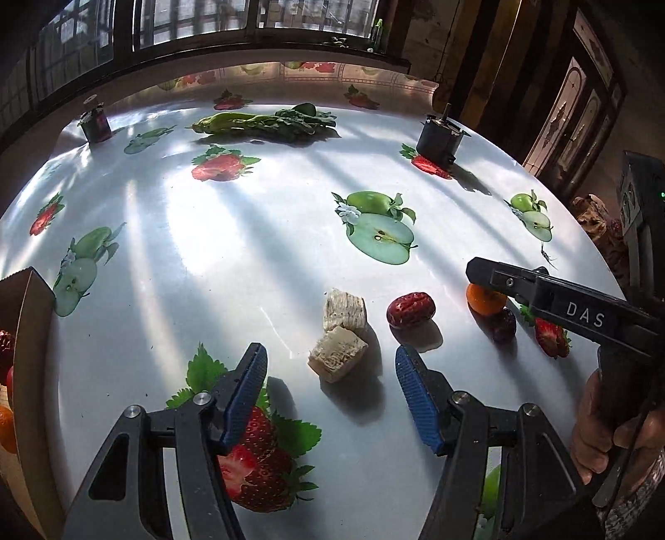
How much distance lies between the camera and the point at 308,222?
7.82 inches

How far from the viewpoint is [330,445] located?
110 mm

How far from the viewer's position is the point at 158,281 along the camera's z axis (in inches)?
5.75

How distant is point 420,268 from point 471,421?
0.14 m

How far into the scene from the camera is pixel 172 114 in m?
0.34

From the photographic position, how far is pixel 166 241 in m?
0.17

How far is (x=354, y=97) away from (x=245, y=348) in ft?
1.75

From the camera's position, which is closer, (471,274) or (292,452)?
(292,452)

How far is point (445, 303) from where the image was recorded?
0.17m

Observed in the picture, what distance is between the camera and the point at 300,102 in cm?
40.5

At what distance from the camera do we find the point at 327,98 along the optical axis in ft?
1.41

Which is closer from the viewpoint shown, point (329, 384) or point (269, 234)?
point (329, 384)

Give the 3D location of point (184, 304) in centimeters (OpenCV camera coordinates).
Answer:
(-9.2, 1.5, 14.1)

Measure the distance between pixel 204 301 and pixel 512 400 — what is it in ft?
0.72

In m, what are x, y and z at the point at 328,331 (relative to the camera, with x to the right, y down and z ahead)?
(-0.002, 0.025, 0.120)

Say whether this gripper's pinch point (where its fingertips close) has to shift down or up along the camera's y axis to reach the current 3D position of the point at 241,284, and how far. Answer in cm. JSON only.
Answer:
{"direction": "up", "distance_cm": 3.2}

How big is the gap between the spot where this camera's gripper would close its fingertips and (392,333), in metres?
0.04

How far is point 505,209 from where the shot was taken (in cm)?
28.6

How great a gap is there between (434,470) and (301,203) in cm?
21.9

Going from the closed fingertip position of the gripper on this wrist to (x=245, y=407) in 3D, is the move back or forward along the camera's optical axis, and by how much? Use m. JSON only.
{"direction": "back", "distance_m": 0.050}

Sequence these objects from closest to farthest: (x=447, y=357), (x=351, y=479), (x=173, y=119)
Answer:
(x=351, y=479) < (x=447, y=357) < (x=173, y=119)

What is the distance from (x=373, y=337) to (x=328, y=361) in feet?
0.15

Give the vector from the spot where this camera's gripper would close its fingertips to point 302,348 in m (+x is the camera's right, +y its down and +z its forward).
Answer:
(-0.016, 0.004, 0.008)

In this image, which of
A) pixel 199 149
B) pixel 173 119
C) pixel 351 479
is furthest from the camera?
pixel 173 119

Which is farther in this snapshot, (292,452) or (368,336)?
(368,336)

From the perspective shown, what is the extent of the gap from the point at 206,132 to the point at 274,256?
24.2 cm

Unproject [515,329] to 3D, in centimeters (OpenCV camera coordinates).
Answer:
(13.7, 3.7, 15.2)
